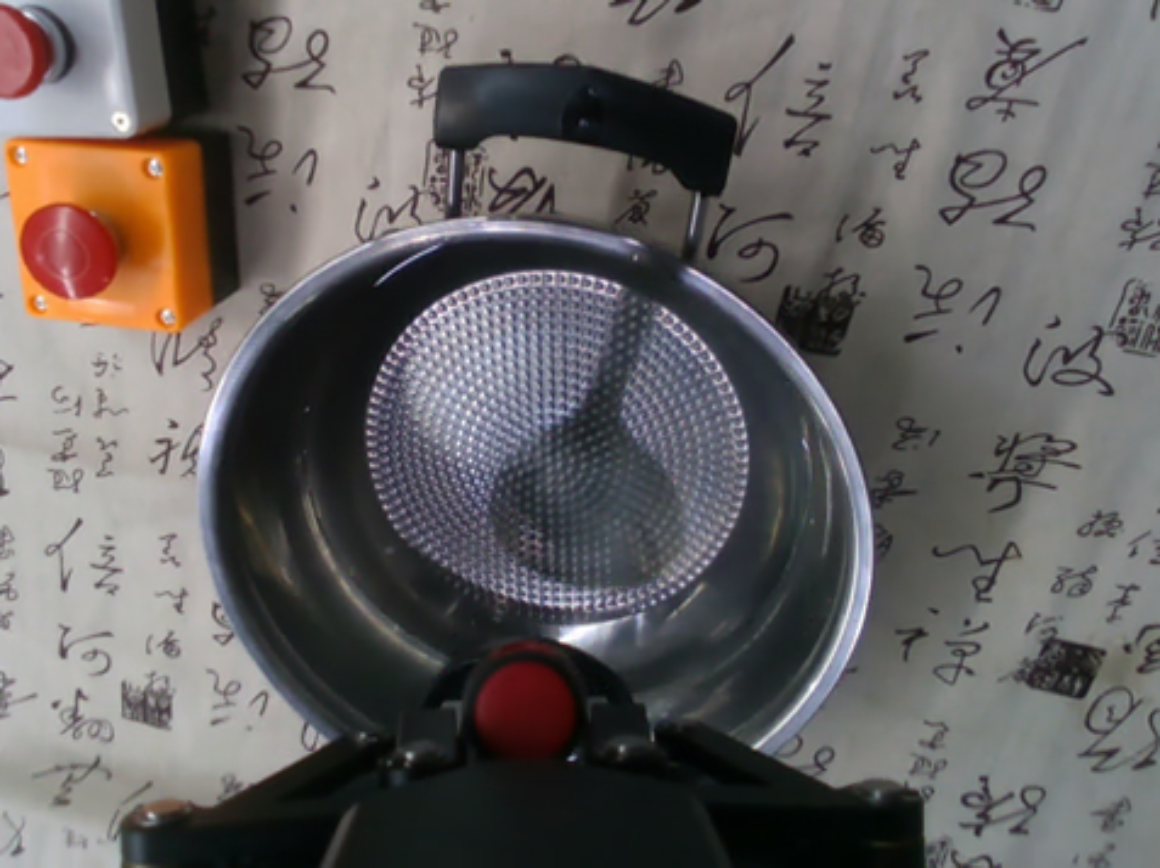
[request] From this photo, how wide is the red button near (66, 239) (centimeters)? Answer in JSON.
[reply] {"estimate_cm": 3.9}
